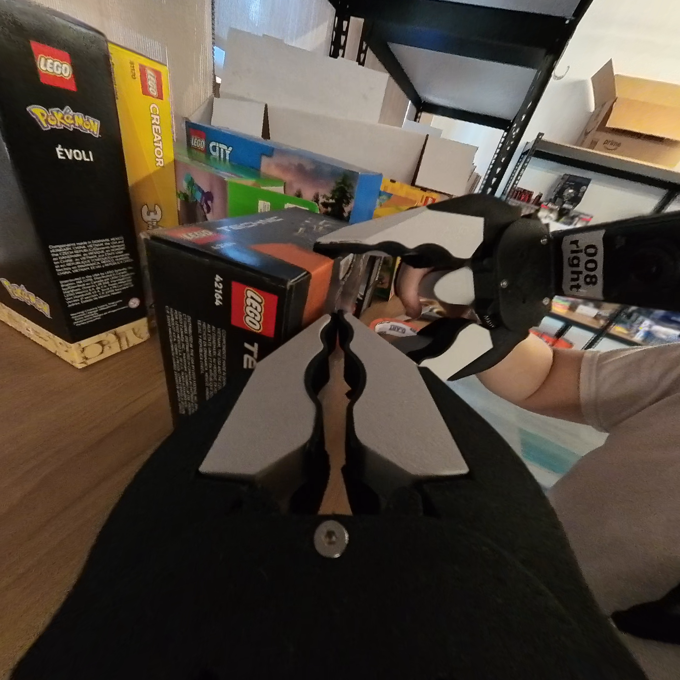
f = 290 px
Does the spot at (159,234) sit beyond the 18 centimetres mark from the camera?

no

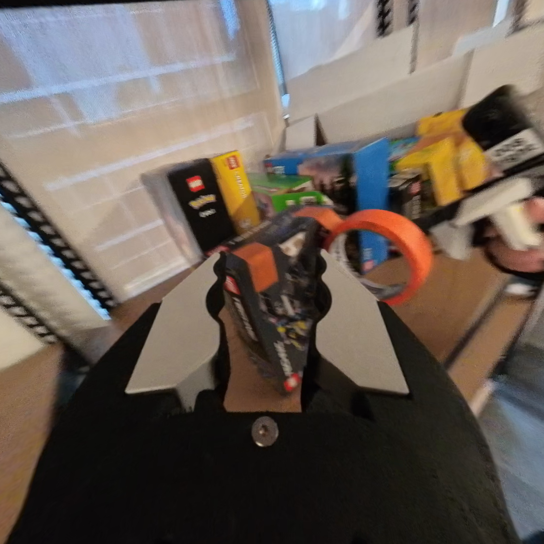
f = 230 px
Does the spot at (75,316) sit beyond the 24 centimetres mark from the camera?

yes

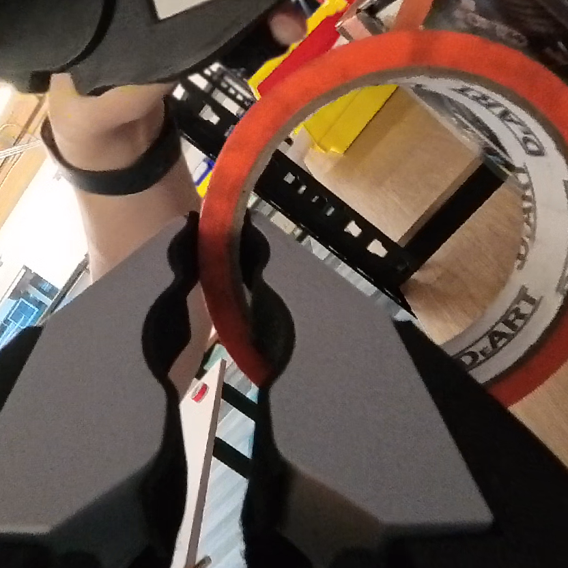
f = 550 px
Does the spot at (185,111) sit beyond the 70 centimetres mark from the camera?

no

